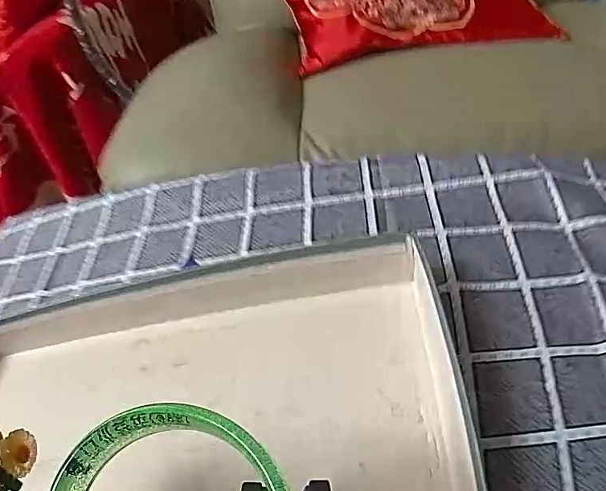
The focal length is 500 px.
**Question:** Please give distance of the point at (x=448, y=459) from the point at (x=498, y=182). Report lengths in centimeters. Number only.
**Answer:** 18.5

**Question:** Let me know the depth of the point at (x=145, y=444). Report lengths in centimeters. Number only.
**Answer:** 21.3

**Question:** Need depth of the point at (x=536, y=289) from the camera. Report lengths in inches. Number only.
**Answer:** 9.4

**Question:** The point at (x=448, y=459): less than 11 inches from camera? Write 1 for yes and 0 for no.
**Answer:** 1

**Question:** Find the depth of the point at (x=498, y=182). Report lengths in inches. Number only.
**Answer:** 11.8

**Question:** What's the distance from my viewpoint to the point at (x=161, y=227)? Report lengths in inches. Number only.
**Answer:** 13.3

